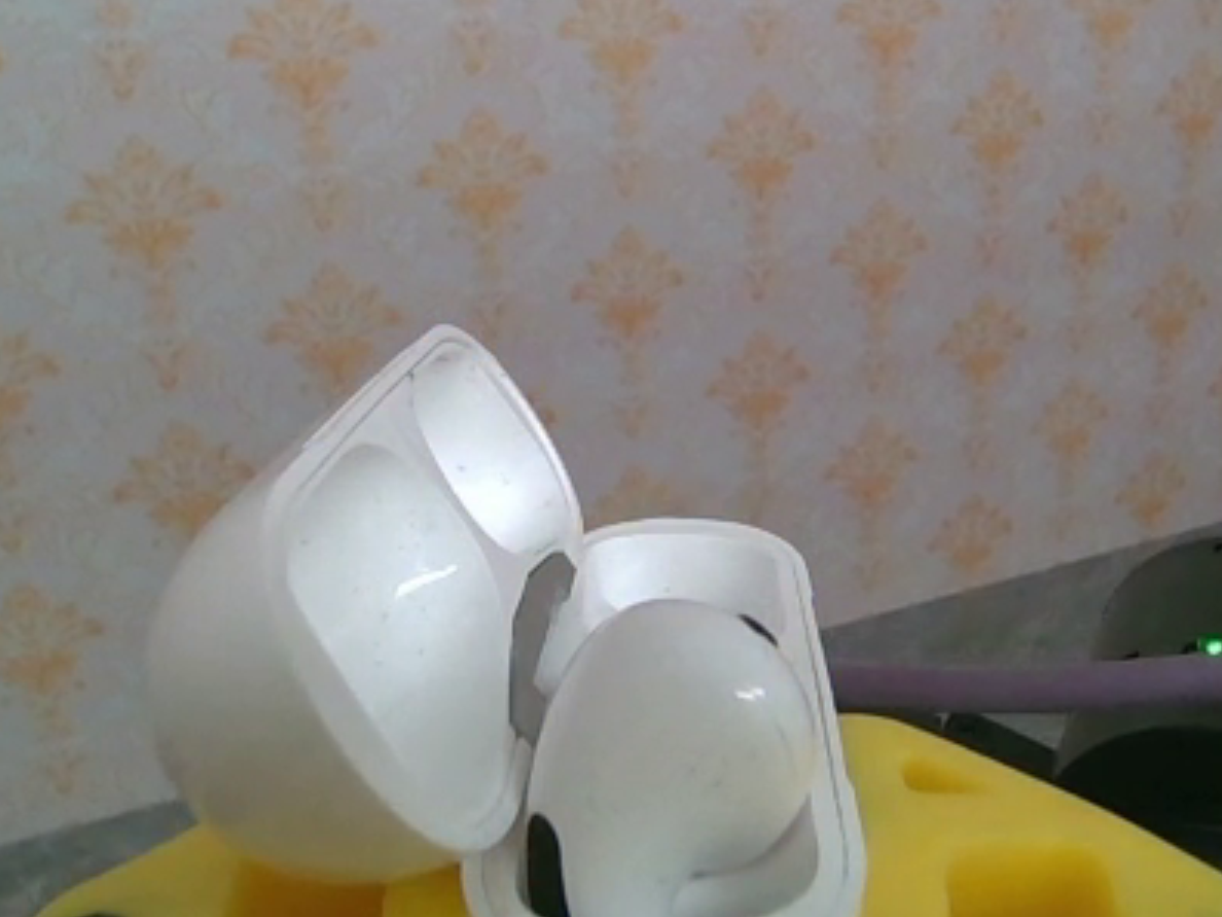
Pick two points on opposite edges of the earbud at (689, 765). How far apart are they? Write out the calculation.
Physical size ~ 1.6 cm
Endpoints: (532, 765), (816, 765)
Size in the image = 816 - 532 = 284 px
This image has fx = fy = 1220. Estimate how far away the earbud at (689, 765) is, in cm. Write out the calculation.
Depth = focal length * physical size / size in the image = 1220 * 1.6 / 284 = 6.9 cm
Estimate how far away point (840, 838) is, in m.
0.066
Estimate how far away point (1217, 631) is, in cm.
20.2
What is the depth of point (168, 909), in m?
0.066
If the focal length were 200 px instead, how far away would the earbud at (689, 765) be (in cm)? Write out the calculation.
Depth = focal length * physical size / size in the image = 200 * 1.6 / 284 = 1.1 cm
